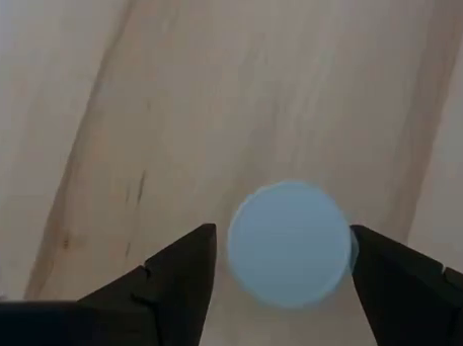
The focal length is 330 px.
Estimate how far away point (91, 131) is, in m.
0.13
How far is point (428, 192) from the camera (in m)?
0.14
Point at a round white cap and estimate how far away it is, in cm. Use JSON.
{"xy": [291, 243], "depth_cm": 7.4}
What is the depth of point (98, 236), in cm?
13.1
